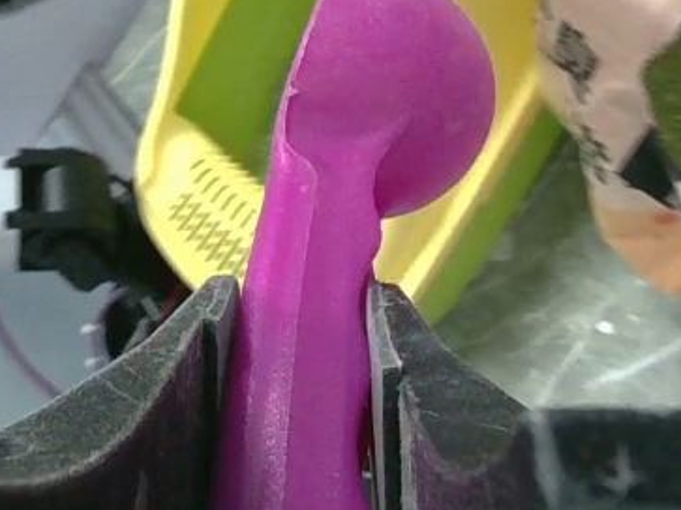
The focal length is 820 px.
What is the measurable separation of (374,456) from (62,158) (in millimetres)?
510

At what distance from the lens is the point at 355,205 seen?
0.490 feet

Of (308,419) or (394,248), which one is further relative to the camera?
(394,248)

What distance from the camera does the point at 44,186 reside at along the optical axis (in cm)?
56.1

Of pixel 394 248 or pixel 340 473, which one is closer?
pixel 340 473

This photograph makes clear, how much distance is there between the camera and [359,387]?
0.123m

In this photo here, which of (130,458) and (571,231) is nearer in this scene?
(130,458)

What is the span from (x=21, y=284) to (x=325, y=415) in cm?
76.6

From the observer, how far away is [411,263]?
0.417 metres

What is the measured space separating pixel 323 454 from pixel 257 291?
0.107ft

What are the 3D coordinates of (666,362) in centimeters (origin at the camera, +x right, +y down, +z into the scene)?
(16.3, 5.3, 41.0)

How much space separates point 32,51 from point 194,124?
33.4cm

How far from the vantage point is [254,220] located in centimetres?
50.2

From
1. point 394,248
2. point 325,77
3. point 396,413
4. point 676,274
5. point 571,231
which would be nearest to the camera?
point 396,413

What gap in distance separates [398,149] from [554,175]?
1.079ft

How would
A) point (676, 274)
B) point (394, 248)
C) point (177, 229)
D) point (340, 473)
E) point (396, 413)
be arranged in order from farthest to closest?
point (177, 229), point (394, 248), point (676, 274), point (340, 473), point (396, 413)

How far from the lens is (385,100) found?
165mm

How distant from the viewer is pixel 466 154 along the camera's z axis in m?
0.180

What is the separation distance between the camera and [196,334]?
0.116m

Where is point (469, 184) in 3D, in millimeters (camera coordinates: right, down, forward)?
(65, -36, 407)

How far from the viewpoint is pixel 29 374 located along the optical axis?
764 mm

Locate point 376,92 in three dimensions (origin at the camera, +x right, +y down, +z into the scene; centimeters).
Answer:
(0.7, -3.3, 16.5)
